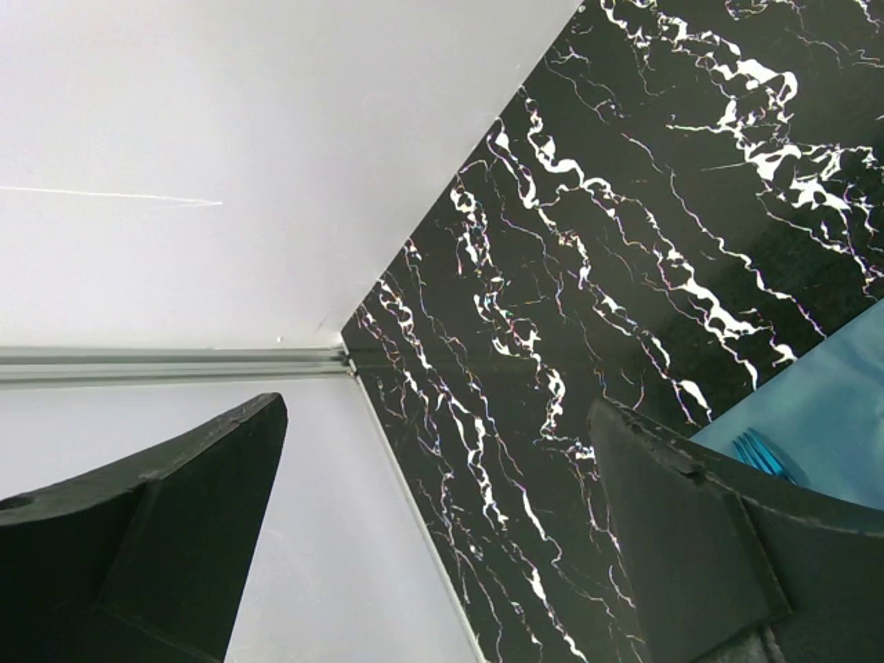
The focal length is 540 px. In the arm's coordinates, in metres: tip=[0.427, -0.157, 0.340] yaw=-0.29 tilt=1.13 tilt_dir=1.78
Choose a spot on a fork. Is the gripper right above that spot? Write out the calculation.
Fork: pixel (753, 452)
Going straight down, the gripper lands at: (762, 386)
Error right in the picture ≈ -0.007 m
Error up in the picture ≈ -0.048 m
Picture right, in the arm's axes = (cos(yaw), sin(yaw)) = (cos(-0.29), sin(-0.29)) = (0.958, -0.286)
Picture up, in the arm's axes = (-sin(yaw), cos(yaw)) = (0.286, 0.958)
Move = error right × picture right + error up × picture up = -0.007 × (0.958, -0.286) + (-0.048) × (0.286, 0.958) = (-0.020, -0.044) m
Target = tip + move = (0.427, -0.157) + (-0.020, -0.044) = (0.407, -0.201) m
Length of the move = √((-0.020)² + (-0.044)²) = 0.048 m
Lined up (within 0.02 m)? 0.048 ≥ 0.02, so no
